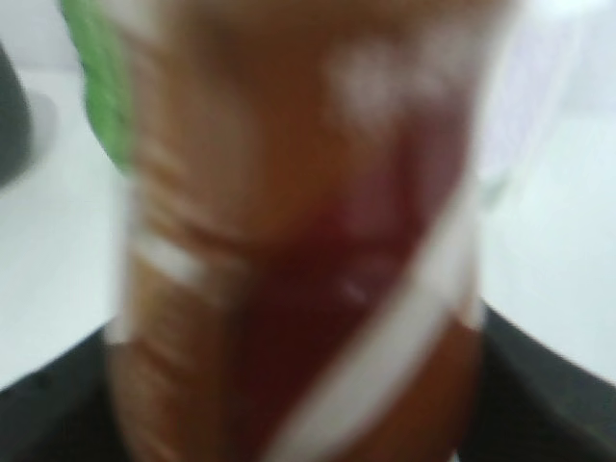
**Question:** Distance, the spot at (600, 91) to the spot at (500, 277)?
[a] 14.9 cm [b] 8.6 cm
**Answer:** a

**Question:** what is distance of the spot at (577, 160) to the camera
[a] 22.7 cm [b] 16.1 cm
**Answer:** a

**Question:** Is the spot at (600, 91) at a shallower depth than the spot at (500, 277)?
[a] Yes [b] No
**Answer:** b

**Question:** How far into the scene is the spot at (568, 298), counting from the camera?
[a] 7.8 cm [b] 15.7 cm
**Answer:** b

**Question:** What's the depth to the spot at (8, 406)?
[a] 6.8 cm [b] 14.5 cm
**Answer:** a

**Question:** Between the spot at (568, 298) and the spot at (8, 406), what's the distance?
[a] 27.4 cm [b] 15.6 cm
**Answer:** b

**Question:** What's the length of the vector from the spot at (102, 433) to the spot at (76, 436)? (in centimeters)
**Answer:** 0.7 cm.

